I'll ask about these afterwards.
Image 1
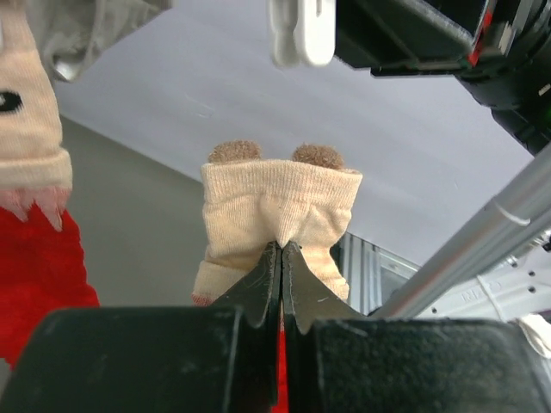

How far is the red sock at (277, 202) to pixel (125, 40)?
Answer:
63.1 centimeters
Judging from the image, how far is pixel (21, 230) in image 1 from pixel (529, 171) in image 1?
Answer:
24.0 centimeters
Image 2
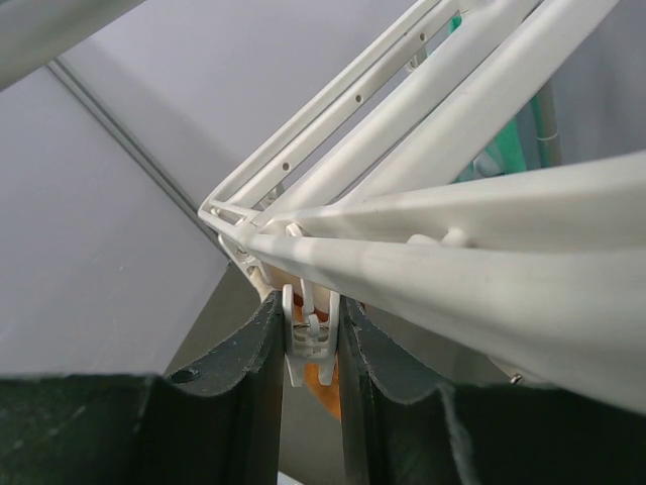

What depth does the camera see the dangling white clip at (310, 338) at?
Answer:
13.6 centimeters
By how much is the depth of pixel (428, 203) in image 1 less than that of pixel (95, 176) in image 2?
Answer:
13.2 centimeters
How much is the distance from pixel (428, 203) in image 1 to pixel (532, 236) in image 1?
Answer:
53.5 centimeters
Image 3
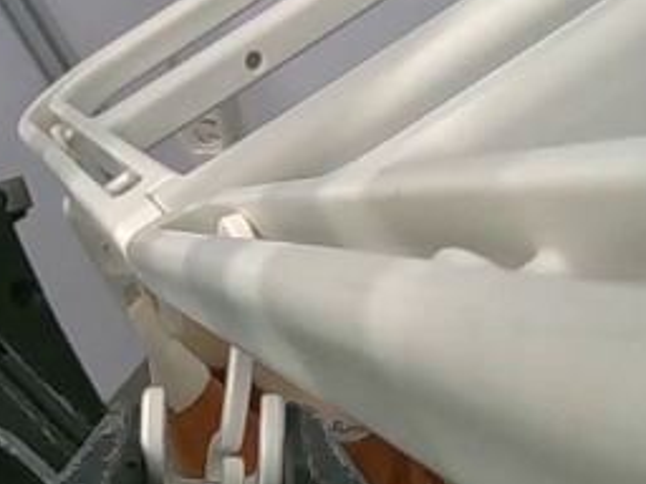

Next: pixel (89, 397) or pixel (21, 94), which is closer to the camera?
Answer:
pixel (89, 397)
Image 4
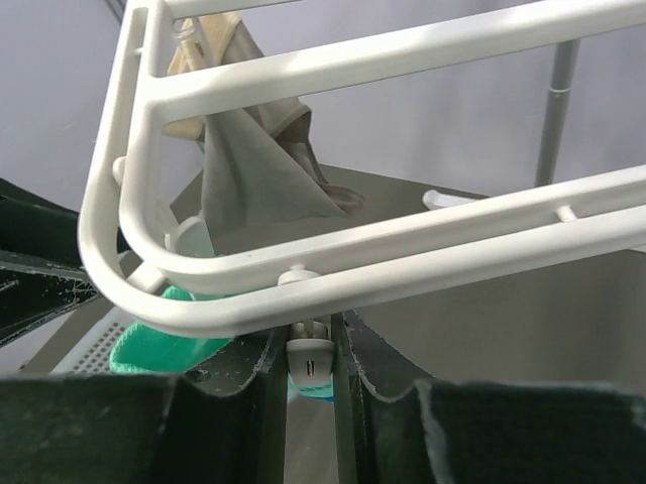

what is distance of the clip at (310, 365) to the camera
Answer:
11.4 centimeters
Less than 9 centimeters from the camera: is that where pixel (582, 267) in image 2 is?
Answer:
yes
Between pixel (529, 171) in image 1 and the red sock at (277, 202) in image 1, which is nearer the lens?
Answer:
the red sock at (277, 202) in image 1
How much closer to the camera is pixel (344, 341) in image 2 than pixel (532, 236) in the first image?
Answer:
5.8 centimeters
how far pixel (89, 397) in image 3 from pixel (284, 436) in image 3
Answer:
8.8 centimeters
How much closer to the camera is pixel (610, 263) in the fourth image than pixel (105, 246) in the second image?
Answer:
25.8 centimeters
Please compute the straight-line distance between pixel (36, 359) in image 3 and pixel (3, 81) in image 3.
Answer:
78.6 centimeters
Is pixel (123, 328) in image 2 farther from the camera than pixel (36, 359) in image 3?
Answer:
yes
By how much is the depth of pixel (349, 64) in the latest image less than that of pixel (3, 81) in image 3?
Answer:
79.2 centimeters
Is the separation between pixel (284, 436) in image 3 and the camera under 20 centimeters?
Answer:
yes
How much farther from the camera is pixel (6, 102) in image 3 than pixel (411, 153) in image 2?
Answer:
73.3 centimeters
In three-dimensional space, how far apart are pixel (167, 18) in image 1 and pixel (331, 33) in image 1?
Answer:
59.4 centimeters
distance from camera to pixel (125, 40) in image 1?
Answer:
61.5 centimeters
